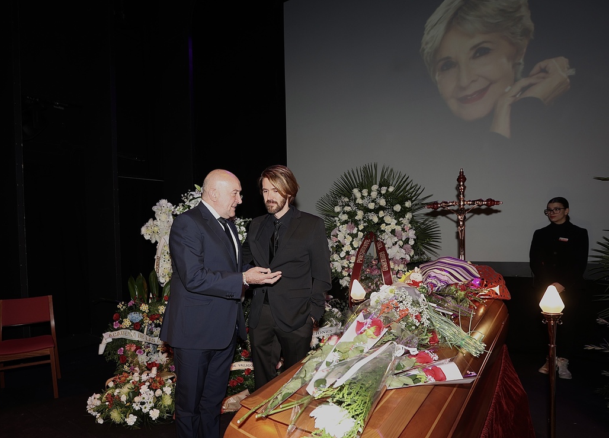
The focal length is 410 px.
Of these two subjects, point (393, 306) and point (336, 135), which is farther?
point (336, 135)

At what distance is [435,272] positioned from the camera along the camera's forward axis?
7.60 feet

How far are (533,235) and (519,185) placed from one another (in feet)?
1.78

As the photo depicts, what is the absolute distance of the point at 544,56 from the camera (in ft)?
13.0

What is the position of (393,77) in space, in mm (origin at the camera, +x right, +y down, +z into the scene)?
(1086, -1718, 4948)

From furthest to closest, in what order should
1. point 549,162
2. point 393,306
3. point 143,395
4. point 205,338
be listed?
point 549,162
point 143,395
point 205,338
point 393,306

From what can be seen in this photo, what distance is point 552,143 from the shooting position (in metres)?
3.95

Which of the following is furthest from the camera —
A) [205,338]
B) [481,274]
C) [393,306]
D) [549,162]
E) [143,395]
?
[549,162]

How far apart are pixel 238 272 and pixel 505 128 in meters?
3.42

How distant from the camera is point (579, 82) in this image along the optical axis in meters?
3.81

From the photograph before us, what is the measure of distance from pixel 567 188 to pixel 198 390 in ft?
12.3

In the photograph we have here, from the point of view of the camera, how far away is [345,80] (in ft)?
17.5

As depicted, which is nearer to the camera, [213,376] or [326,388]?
[326,388]

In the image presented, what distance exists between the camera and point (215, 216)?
2.25m

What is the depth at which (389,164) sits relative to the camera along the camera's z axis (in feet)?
16.2

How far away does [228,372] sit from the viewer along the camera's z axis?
2.34 m

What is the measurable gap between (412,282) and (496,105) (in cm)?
313

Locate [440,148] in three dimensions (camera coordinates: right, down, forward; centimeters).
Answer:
(155, -80, 460)

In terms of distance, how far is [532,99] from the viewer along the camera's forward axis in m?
4.04

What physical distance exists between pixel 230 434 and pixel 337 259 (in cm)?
302

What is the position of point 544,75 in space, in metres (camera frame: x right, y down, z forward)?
(2.38, -1.42, 3.98)

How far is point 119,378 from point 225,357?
1.38 m

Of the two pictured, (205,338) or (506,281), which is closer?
(205,338)
